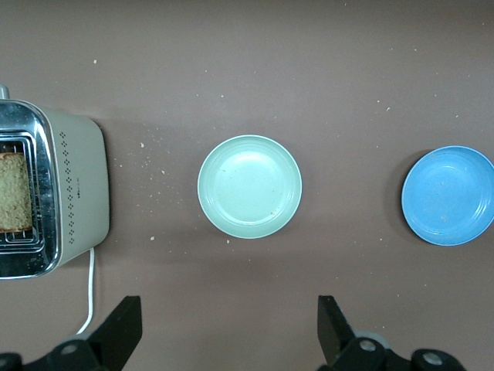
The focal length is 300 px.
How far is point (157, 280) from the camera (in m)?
0.605
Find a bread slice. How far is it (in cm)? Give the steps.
Position in the image: (16, 214)
Endpoints: (16, 153), (16, 231)
Size in pixels = 231 − 153 = 78 px
Actual size ≈ 10.6 cm
Depth = focal length × actual size / size in pixels = 300 × 10.6 / 78 = 40.8 cm
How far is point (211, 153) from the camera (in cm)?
56.0
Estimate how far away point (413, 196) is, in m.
0.585
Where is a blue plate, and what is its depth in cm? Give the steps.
Position in the image: (448, 187)
Endpoints: (447, 147), (447, 245)
Size in pixels = 245 − 147 = 98 px
Actual size ≈ 19.3 cm
Depth = focal length × actual size / size in pixels = 300 × 19.3 / 98 = 59.1 cm
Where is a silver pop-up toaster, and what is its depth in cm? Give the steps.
Position in the image: (60, 144)
Endpoints: (54, 110), (54, 267)
Size in pixels = 267 − 110 = 157 px
Actual size ≈ 22.8 cm
Depth = focal length × actual size / size in pixels = 300 × 22.8 / 157 = 43.6 cm
